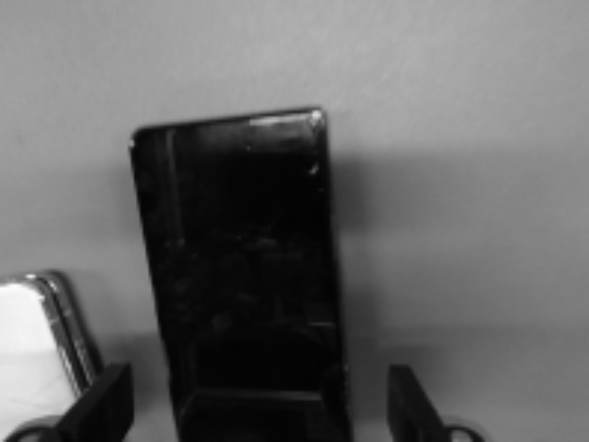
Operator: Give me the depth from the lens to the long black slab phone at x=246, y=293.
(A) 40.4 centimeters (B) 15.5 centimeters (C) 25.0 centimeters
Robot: B
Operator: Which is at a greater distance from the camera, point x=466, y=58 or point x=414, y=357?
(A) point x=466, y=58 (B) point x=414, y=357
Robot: B
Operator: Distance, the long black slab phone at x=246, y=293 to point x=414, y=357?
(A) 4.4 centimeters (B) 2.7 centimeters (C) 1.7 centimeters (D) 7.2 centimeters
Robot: D
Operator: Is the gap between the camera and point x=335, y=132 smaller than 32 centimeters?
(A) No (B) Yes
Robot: B
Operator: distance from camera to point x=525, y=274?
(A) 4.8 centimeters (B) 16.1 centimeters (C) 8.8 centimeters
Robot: B
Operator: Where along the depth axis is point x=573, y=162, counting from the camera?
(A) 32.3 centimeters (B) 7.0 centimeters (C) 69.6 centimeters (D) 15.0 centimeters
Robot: D
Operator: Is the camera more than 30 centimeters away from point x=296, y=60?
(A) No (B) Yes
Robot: A
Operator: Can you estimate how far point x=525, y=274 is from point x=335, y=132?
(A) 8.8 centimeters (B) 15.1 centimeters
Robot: A
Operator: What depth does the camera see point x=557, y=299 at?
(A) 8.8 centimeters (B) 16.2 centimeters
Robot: B
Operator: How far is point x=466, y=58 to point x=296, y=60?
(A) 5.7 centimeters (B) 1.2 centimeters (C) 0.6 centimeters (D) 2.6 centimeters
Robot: A
